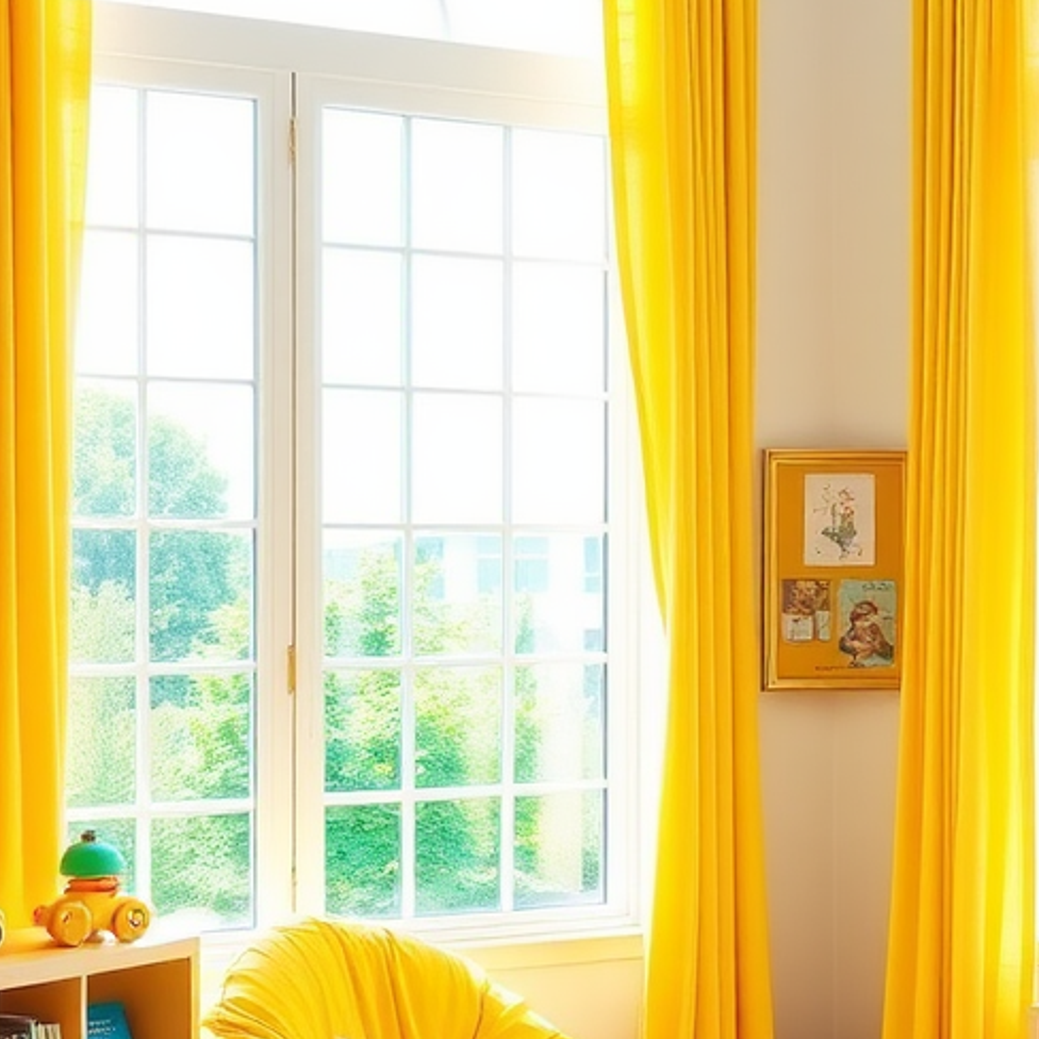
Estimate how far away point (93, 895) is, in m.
4.371
